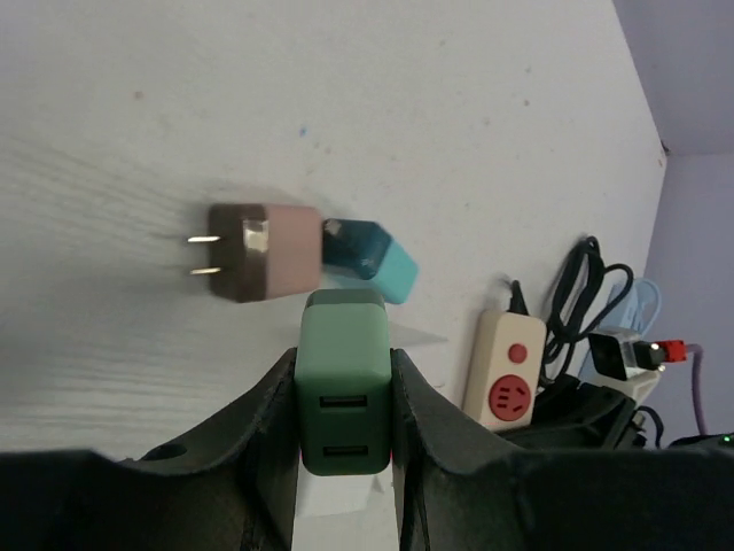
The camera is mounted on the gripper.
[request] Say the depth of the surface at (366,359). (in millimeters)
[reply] 119
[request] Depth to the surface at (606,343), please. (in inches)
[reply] 15.5
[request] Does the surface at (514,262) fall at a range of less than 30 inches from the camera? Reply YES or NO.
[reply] YES
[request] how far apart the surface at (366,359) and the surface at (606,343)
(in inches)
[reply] 13.6
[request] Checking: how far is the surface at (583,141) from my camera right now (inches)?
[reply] 19.4
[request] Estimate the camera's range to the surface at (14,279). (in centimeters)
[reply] 14.8
